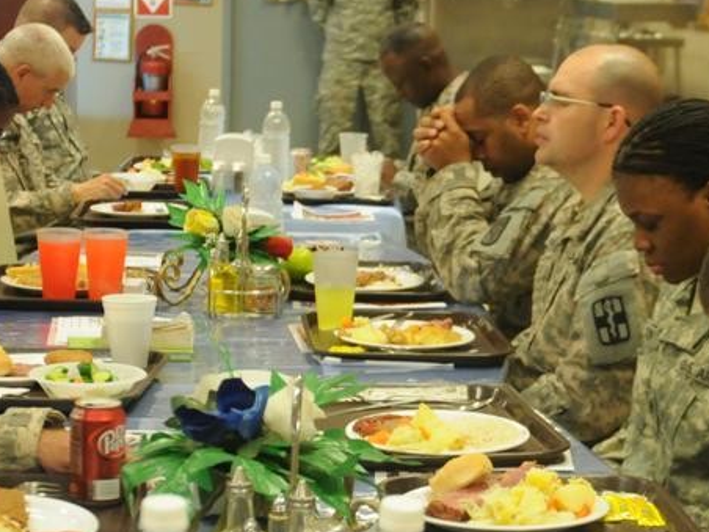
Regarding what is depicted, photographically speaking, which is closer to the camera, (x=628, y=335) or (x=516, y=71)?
(x=628, y=335)

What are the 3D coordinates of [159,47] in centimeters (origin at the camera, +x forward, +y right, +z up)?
(1059, -120, 134)

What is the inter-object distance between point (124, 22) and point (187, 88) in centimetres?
55

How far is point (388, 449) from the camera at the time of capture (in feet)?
7.77

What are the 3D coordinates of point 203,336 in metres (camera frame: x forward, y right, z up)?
(3.42, -0.30, -0.14)

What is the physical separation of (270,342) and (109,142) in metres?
7.69

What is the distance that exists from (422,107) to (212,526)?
4629 millimetres

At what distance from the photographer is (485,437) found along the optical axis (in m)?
2.48

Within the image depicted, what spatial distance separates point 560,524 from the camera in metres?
2.02

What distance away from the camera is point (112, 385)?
8.96ft

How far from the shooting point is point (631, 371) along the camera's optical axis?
3189 mm

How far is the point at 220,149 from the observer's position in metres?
5.68

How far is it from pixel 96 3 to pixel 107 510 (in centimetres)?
885

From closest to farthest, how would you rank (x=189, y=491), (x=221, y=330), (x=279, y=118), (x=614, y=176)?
(x=189, y=491) < (x=614, y=176) < (x=221, y=330) < (x=279, y=118)

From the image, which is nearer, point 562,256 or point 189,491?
point 189,491

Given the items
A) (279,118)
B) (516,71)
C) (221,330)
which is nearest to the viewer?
(221,330)

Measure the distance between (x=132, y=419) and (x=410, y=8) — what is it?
25.3ft

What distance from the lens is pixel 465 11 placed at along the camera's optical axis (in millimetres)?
8455

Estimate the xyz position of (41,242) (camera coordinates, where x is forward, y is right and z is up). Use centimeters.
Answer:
(368, -68, 5)

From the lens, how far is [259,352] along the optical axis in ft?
10.6

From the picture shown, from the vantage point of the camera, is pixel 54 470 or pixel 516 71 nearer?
pixel 54 470

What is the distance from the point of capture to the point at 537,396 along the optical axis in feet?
10.7

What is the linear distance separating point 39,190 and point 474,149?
5.16ft
